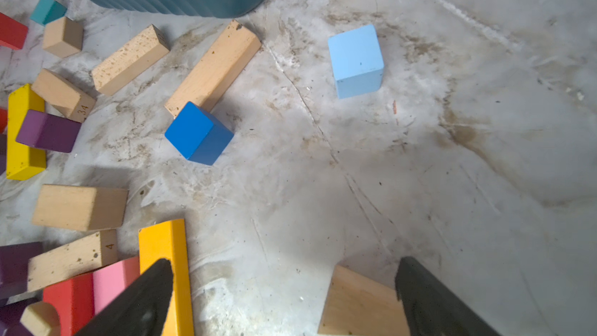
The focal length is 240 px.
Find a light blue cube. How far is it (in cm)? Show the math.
Pixel: (48, 11)
Endpoints: (42, 24), (55, 1)
Size in pixels = sqrt((55 - 42)**2 + (24 - 1)**2) = 26 px
Actual size ~ 2.9 cm
Depth = focal length * actual size / size in pixels = 240 * 2.9 / 26 = 26.8 cm
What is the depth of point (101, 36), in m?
0.262
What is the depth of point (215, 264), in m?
0.170
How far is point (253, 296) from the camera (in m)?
0.159
